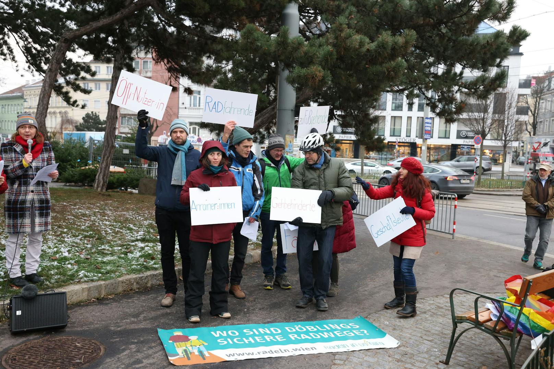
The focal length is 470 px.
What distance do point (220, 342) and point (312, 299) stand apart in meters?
1.67

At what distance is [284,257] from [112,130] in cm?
1161

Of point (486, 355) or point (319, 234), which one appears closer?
point (486, 355)

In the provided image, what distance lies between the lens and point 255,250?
7832 mm

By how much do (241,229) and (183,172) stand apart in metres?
0.99

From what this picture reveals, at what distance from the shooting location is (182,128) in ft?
17.5

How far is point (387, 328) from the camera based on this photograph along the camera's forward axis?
5059mm

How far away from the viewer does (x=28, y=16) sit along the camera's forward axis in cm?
1263

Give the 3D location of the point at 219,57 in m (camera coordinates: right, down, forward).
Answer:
(-1.34, -2.97, 11.05)

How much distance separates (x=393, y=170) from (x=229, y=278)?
29.9m

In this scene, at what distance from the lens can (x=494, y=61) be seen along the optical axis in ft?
36.3

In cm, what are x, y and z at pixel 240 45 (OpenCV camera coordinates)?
(-62, -240, 816)

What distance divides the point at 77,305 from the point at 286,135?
484 centimetres

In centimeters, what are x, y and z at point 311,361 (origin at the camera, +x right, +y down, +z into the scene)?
(31, 158, 421)

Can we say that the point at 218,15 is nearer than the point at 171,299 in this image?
No

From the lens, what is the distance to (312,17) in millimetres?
11922

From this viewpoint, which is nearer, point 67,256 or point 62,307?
point 62,307

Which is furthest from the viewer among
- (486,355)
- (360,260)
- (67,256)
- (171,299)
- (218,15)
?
(218,15)

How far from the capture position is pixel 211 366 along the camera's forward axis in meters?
4.02

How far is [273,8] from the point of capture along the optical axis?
31.7 feet

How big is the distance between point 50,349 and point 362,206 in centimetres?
1083

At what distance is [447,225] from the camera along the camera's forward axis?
11.5 meters

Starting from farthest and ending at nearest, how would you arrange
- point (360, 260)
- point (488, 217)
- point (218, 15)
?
point (488, 217) → point (218, 15) → point (360, 260)
